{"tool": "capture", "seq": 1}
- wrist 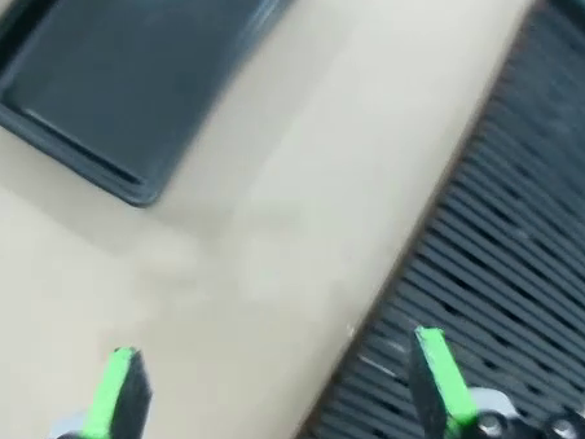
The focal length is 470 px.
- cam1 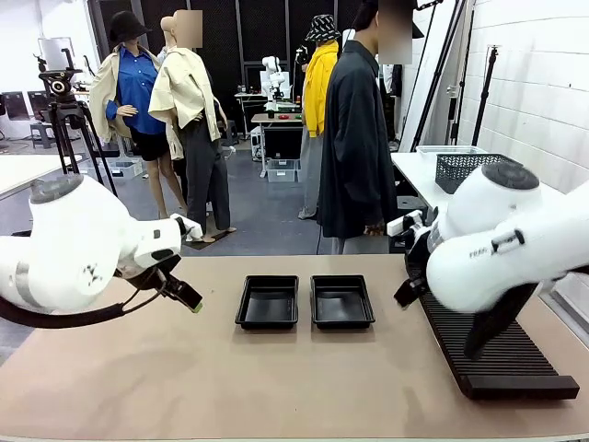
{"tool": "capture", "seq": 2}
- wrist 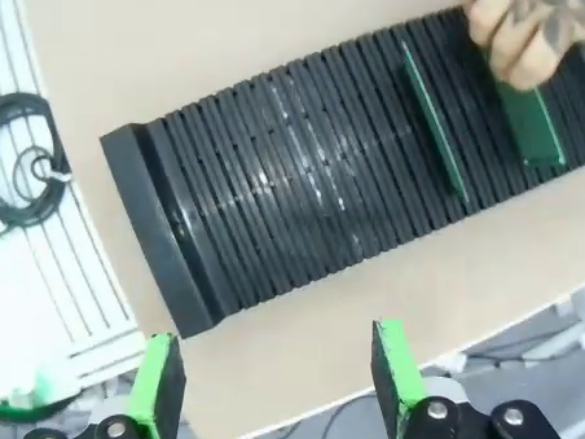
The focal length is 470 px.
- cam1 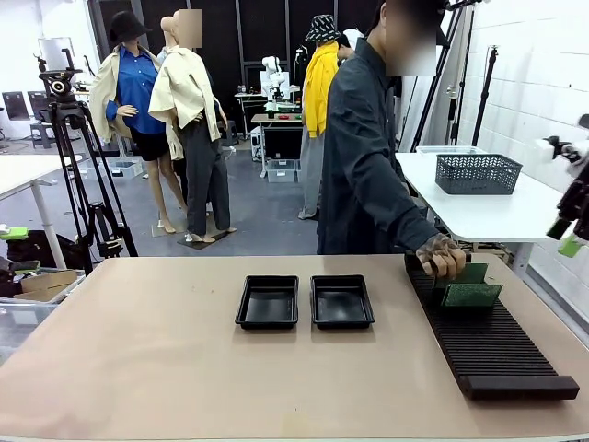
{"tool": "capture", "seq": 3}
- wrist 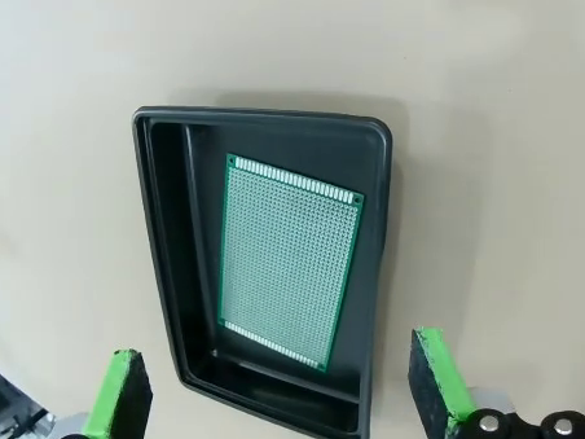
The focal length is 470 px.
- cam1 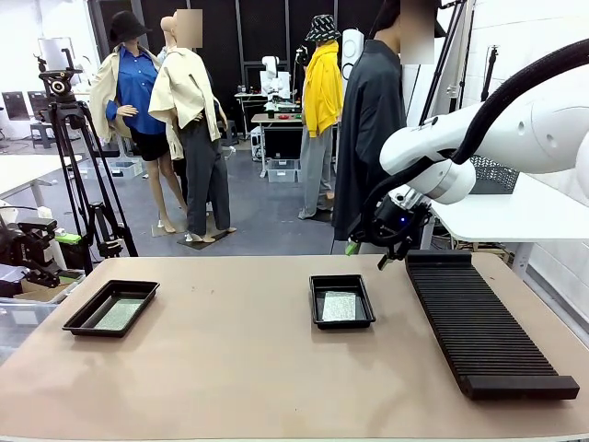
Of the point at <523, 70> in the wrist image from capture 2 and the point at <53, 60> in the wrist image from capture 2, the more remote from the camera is the point at <53, 60> in the wrist image from capture 2.
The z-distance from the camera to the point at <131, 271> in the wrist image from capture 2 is 41.0 cm.
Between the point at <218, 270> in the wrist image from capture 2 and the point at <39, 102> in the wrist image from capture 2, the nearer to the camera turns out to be the point at <218, 270> in the wrist image from capture 2.
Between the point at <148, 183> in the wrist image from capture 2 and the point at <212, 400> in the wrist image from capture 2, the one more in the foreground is the point at <148, 183> in the wrist image from capture 2.
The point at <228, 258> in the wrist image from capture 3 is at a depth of 28.2 cm.
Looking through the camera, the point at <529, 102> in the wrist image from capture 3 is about 17.5 cm away.
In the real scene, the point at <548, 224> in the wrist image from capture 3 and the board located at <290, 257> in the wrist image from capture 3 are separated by 13.7 cm, point to point.
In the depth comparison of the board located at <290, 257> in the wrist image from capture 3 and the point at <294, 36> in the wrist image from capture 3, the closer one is the point at <294, 36> in the wrist image from capture 3.
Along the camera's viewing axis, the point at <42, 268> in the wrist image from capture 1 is 23.3 cm out.
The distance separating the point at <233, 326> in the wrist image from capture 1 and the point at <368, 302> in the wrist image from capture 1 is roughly 7.7 cm.
